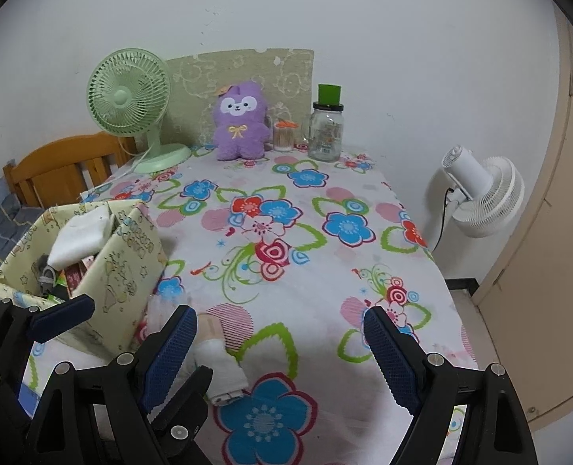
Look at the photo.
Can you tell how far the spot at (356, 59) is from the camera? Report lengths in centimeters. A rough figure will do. Roughly 52 centimeters.
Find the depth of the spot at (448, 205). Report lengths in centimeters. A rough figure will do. Roughly 62 centimeters.
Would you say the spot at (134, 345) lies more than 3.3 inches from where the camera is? Yes.
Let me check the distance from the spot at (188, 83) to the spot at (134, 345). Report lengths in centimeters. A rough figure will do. Roughly 67 centimeters.
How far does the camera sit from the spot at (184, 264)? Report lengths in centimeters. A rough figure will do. Roughly 29 centimeters.
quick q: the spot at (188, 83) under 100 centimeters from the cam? Yes.
